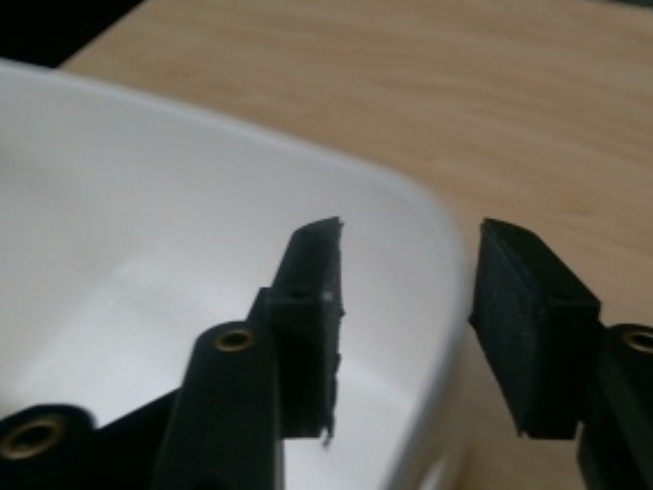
Relative to the camera, the spot at pixel (624, 368) sits at a depth of 62 mm.
As for the spot at pixel (519, 235) and the spot at pixel (21, 438), the farther away is the spot at pixel (519, 235).
The actual distance between the spot at pixel (274, 354) and the spot at pixel (21, 438) is close to 30 mm.
The spot at pixel (53, 340) has a depth from the camera of 290 mm.
In terms of distance to the camera, between the spot at pixel (274, 354) and the spot at pixel (497, 149) the larger belongs to the spot at pixel (497, 149).
